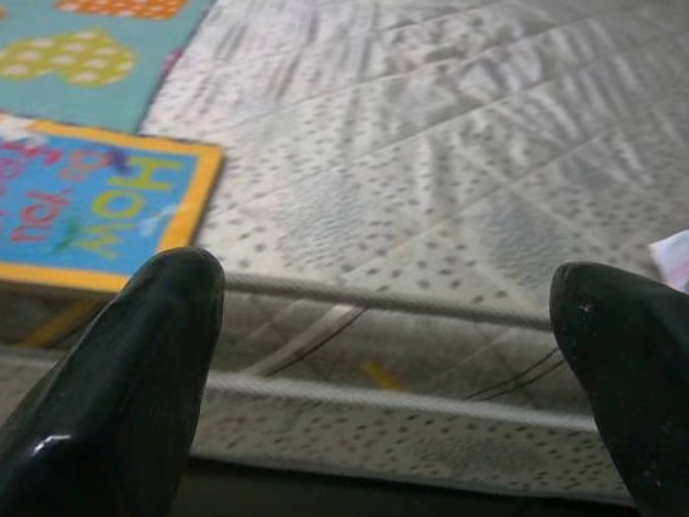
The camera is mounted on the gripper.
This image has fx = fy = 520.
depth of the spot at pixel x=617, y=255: 0.384 m
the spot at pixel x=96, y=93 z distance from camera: 0.456 m
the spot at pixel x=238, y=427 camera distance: 0.390 m
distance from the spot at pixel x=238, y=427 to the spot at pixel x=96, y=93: 0.311 m
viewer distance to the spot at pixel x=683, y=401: 0.063 m
